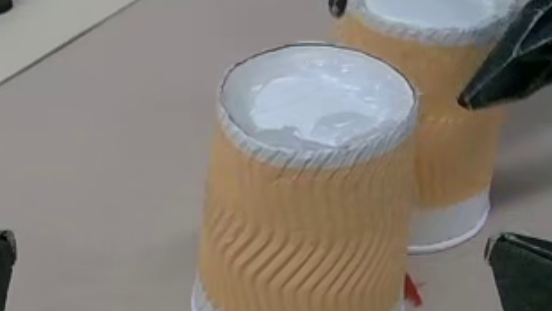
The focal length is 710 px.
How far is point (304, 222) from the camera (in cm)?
18.4
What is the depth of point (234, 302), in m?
0.213
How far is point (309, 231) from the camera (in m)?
0.186
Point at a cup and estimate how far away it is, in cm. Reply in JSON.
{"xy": [295, 299], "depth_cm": 20.0}
